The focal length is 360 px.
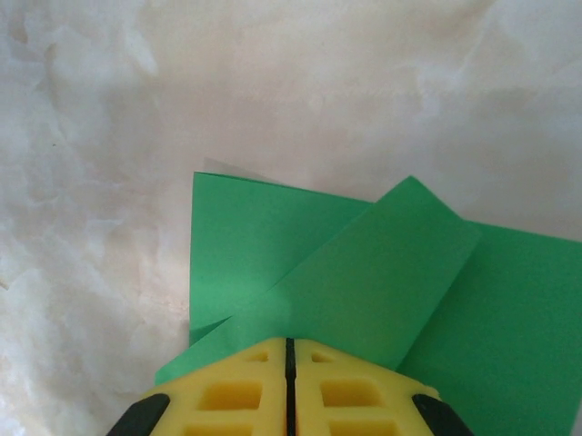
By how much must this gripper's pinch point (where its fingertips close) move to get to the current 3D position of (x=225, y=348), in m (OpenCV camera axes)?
(-0.020, 0.001, 0.009)

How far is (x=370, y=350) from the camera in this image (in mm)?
82

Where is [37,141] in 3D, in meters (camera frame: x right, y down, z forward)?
(-0.100, -0.032, 0.139)

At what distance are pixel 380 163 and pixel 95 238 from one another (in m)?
0.107

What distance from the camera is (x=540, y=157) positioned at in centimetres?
6.4

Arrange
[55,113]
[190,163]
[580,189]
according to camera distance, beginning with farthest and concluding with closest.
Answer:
[55,113]
[190,163]
[580,189]

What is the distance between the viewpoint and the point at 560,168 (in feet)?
0.205

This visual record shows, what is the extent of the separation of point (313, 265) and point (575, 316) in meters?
0.051

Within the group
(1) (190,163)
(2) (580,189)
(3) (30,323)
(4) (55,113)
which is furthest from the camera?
(3) (30,323)

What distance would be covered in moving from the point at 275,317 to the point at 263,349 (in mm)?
12

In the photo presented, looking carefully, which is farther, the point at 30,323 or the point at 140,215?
the point at 30,323

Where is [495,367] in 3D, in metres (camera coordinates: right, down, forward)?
(0.041, 0.029, 0.071)

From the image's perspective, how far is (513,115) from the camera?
65 mm

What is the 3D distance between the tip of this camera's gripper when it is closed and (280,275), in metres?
0.022

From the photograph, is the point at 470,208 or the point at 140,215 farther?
the point at 140,215

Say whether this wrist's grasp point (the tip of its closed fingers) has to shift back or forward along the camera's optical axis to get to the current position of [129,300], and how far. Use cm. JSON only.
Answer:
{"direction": "forward", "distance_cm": 3.1}

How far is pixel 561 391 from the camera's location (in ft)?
0.219

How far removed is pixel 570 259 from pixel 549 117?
0.026 m

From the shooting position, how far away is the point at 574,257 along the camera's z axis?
63 mm

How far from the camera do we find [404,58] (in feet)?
0.238

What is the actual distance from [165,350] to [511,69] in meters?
0.121

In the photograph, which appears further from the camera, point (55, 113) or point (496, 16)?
point (55, 113)

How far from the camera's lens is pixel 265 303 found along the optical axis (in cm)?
9.3

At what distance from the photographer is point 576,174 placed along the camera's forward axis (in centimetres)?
6.2

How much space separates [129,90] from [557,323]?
12.5cm

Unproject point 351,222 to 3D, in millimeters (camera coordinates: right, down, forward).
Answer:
(13, 0, 80)

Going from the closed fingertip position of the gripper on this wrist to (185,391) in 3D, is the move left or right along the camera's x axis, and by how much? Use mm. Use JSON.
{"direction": "left", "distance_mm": 20}
